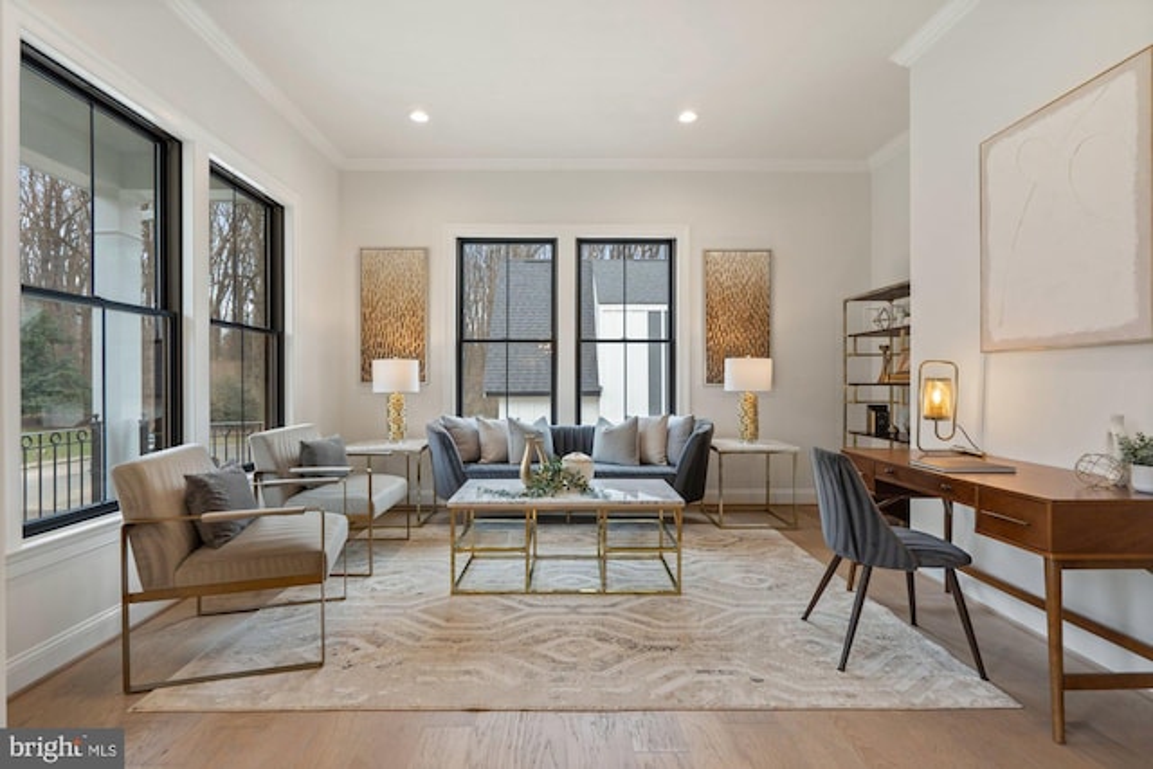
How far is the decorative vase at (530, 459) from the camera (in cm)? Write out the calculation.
Opposite edges: (535, 435), (526, 486)
Physical size ~ 30.6 cm
Apparent size = sqrt((535 - 526)**2 + (486 - 435)**2) = 52 px
Focal length ~ 630 px
Distance = focal length * physical size / apparent size = 630 * 30.6 / 52 = 370.7 cm
